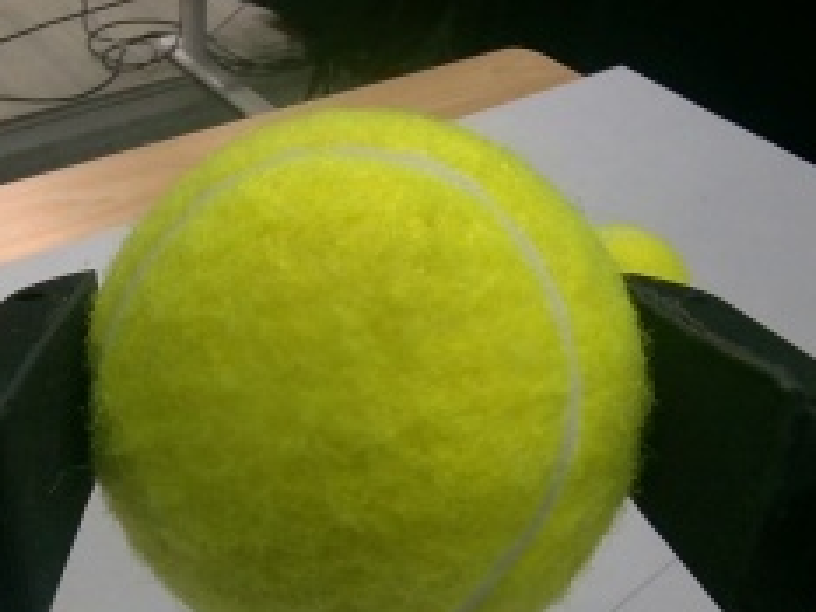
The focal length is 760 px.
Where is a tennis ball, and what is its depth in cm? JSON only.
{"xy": [369, 361], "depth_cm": 7.9}
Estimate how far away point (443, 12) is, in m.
1.584
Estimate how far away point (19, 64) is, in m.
2.039
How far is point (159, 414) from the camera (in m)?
0.087
